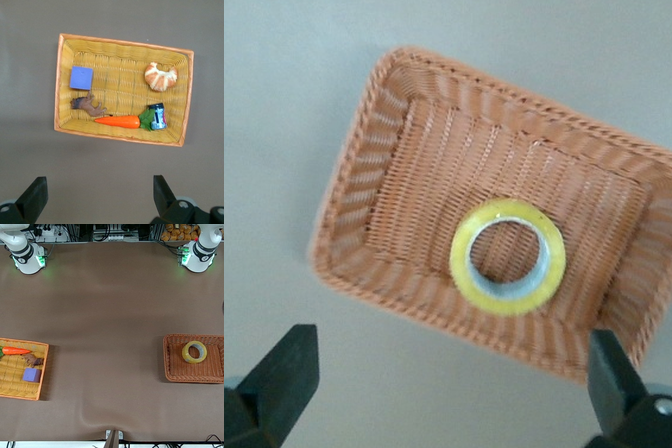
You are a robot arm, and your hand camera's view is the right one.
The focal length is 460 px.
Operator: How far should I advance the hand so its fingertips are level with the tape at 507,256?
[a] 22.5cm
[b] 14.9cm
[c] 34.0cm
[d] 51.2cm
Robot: [c] 34.0cm
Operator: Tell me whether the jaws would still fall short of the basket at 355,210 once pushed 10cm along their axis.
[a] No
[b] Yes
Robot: [b] Yes
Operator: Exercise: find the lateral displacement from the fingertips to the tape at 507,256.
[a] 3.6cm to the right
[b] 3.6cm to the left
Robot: [a] 3.6cm to the right
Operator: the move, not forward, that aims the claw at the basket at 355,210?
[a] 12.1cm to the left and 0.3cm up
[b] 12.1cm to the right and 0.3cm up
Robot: [a] 12.1cm to the left and 0.3cm up
